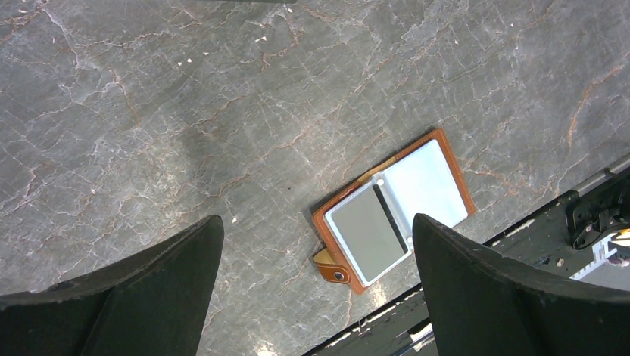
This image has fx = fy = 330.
The distance from the camera to pixel (472,60) exceeds that to pixel (572,288) by 26 cm.
From the viewpoint of this photo, pixel (115,55) is 23 cm away.
The range from the camera to pixel (504,337) is 7 cm.
